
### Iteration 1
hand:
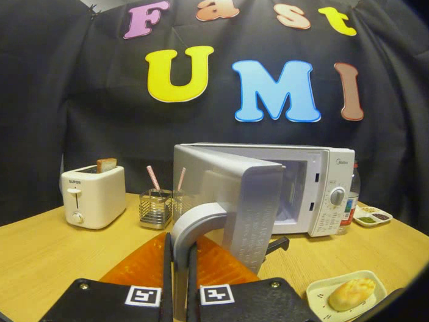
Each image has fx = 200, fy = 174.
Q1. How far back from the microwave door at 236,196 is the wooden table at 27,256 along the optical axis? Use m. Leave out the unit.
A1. 0.099

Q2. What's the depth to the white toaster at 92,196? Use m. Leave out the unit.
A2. 0.410

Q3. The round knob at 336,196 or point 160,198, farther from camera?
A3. point 160,198


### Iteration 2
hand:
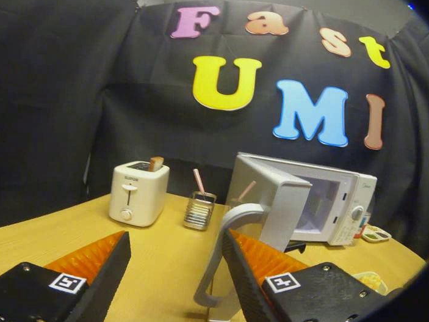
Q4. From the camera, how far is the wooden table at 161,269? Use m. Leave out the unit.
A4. 0.318

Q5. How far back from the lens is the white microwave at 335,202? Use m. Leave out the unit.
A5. 0.459

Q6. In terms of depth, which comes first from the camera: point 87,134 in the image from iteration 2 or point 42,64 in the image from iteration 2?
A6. point 42,64 in the image from iteration 2


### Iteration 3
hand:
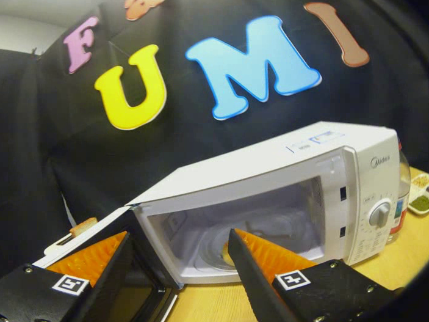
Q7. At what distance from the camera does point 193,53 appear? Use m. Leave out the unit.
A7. 0.546

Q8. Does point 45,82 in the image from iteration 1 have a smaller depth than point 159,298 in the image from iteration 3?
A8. No

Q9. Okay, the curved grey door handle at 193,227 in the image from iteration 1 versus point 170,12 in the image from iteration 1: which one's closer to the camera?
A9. curved grey door handle at 193,227 in the image from iteration 1

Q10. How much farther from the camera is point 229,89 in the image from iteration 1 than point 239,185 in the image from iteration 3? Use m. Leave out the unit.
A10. 0.528

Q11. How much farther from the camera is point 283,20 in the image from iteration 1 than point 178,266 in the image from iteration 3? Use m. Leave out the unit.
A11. 0.401

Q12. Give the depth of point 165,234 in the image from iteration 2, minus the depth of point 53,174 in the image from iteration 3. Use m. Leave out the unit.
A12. -0.273

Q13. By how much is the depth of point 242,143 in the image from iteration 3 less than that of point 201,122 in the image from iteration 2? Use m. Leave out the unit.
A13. 0.267

